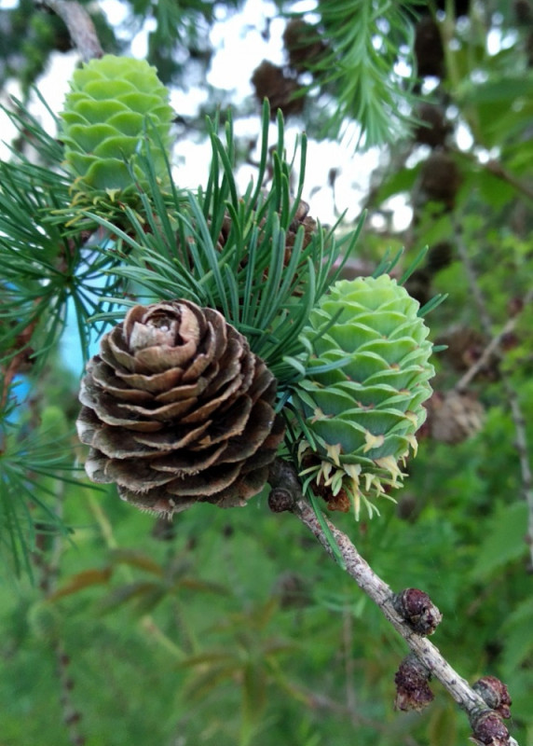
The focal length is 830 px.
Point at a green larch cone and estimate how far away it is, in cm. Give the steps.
Pixel: (363, 387)
Edges: (356, 516), (375, 279)
Apparent size = √((375 − 356)² + (516 − 279)²) = 238 px
Actual size ≈ 3.1 cm
Depth = focal length × actual size ÷ apparent size = 830 × 3.1 ÷ 238 = 10.8 cm
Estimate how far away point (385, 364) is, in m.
0.11
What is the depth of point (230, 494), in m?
0.11
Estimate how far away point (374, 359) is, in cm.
10.7
